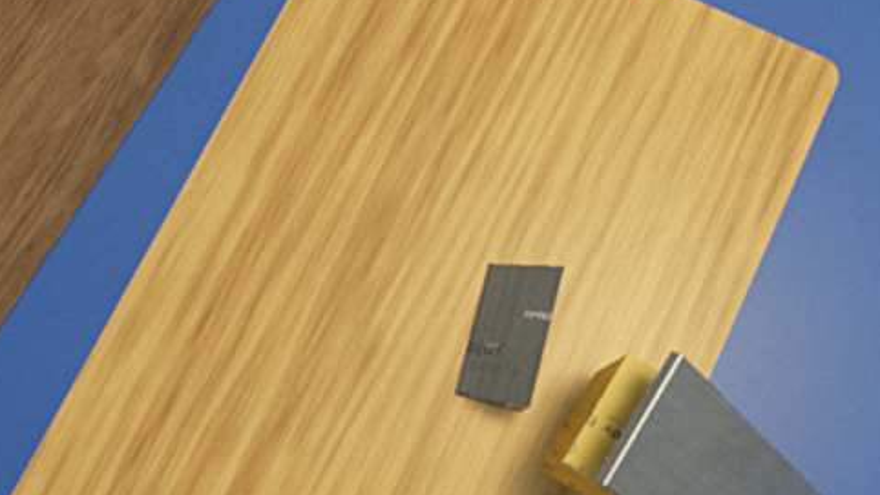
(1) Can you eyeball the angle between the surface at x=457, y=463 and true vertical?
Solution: approx. 90°
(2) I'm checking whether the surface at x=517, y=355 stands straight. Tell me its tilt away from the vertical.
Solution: approx. 46°
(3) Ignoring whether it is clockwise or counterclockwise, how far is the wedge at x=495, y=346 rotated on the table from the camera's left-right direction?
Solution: approx. 75°
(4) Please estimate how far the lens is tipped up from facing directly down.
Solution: approx. 15°
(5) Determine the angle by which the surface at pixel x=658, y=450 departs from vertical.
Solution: approx. 52°
